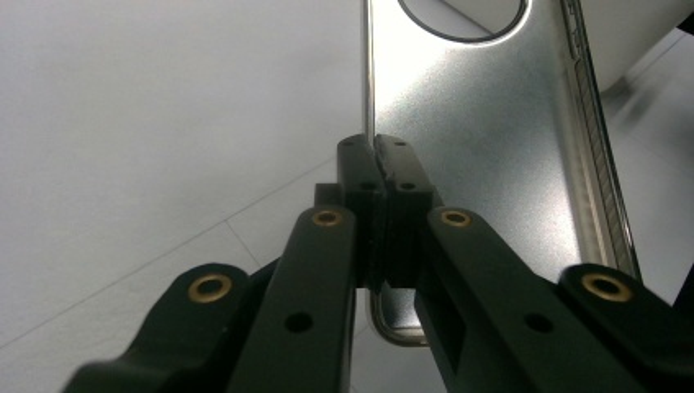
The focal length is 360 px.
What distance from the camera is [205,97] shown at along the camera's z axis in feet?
0.814

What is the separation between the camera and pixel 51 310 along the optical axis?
0.522 feet

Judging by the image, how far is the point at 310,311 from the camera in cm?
4.7

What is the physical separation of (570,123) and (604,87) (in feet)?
0.883

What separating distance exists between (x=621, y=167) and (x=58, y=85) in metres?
0.409

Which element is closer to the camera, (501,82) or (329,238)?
(329,238)

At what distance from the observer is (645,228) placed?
243 mm

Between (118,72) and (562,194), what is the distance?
0.920 ft

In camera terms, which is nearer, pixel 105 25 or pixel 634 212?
pixel 634 212

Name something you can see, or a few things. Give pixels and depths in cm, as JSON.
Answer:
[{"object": "case", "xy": [483, 123], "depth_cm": 10.9}]

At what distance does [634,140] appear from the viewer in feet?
0.976

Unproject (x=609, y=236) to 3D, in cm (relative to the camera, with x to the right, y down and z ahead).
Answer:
(7.4, 1.1, 9.9)

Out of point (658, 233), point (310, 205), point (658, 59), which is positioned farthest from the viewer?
point (658, 59)

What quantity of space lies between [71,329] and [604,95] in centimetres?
42.8

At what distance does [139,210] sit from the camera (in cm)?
19.3

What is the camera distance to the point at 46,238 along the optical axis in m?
0.177

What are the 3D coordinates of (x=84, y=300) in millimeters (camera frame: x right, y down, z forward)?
(-122, 48, 164)

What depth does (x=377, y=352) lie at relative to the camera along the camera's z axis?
0.561ft
